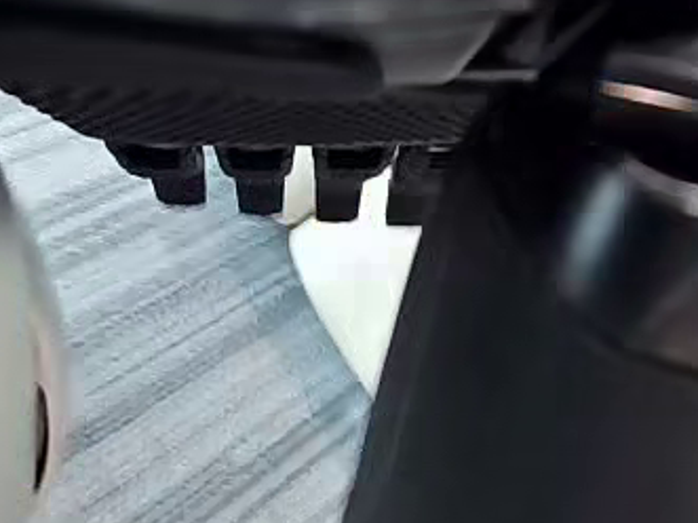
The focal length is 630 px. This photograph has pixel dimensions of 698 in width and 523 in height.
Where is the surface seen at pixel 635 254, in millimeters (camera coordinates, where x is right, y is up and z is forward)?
(21, 0, 48)

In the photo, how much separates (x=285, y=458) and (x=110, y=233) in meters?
0.297

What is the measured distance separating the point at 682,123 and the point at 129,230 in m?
0.627

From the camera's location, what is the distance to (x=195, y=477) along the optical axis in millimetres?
608

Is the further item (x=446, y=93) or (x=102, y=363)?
(x=102, y=363)

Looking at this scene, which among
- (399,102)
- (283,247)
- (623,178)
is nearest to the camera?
(623,178)

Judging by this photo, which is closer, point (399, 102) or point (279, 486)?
point (399, 102)

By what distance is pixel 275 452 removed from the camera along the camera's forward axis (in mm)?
656

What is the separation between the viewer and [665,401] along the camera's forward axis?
0.049 m

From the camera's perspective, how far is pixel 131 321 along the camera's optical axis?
61.1 cm

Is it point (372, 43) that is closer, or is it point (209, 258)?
point (372, 43)

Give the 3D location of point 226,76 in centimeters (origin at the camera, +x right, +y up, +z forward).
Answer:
(-1.2, 1.7, 5.9)

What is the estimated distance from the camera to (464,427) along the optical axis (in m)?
0.058

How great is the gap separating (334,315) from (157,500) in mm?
256

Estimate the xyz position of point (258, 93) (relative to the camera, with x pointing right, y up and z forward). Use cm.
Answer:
(-0.9, 1.6, 6.2)

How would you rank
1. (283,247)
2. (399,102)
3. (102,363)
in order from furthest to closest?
(283,247) → (102,363) → (399,102)

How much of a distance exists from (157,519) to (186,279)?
0.776ft

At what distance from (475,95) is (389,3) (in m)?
0.017

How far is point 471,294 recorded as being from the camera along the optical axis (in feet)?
0.188

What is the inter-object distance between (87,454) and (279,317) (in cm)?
23.7

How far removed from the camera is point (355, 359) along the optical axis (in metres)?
0.689

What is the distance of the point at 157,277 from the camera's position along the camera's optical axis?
0.632 meters

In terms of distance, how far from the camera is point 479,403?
5.6 cm
